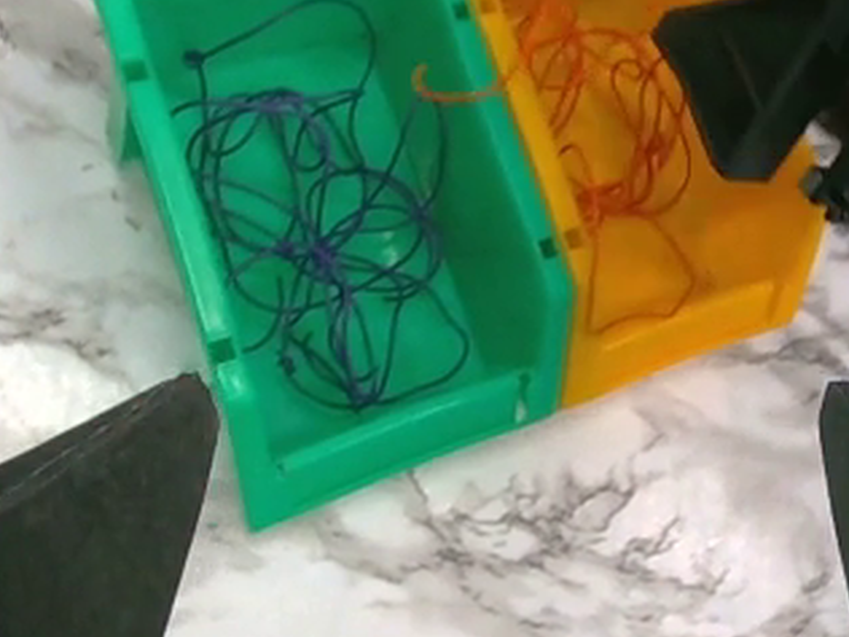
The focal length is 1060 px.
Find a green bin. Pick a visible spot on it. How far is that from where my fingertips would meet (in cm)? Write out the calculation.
Where the fingertips would meet: at (523, 409), depth: about 14.9 cm
Green bin: at (280, 452), depth: about 34.6 cm
Ahead = object depth - fingertip depth = 34.6 - 14.9 = 19.7 cm
Right of the fingertips: about -8.8 cm
Down from the fingertips: about 3.9 cm
Total distance = sqrt(ahead^2 + right^2 + down^2) = sqrt(19.7^2 + (-8.8)^2 + 3.9^2) = 21.9 cm
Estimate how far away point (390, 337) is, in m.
0.39
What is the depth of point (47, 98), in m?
0.38
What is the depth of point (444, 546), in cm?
40.3
